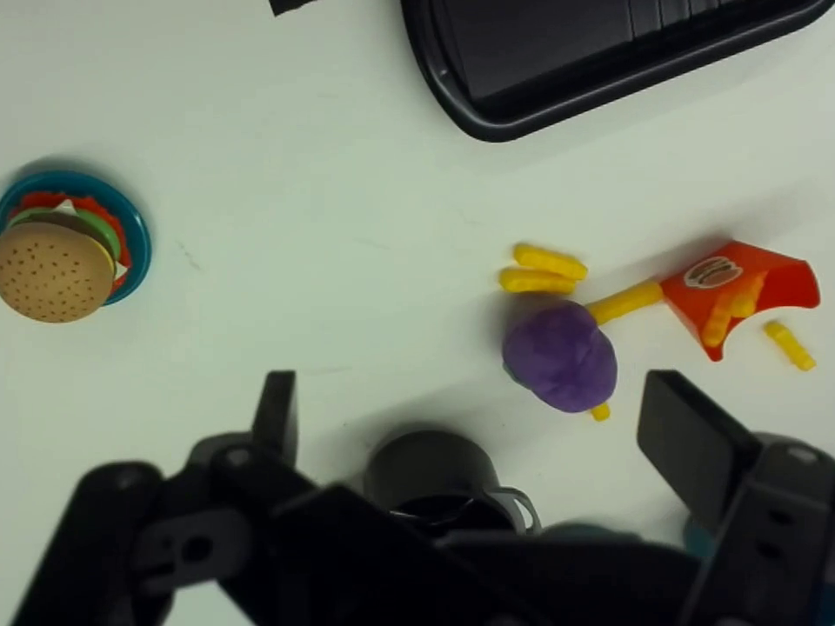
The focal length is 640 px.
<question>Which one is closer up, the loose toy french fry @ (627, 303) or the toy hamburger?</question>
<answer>The toy hamburger.</answer>
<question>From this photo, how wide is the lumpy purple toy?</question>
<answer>About 0.065 meters.</answer>
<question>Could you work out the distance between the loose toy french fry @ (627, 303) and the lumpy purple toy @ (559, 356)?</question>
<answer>About 0.082 meters.</answer>
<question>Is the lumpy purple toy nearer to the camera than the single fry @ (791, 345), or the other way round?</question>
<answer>The lumpy purple toy.</answer>
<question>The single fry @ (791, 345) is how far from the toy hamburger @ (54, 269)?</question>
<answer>About 0.532 meters.</answer>
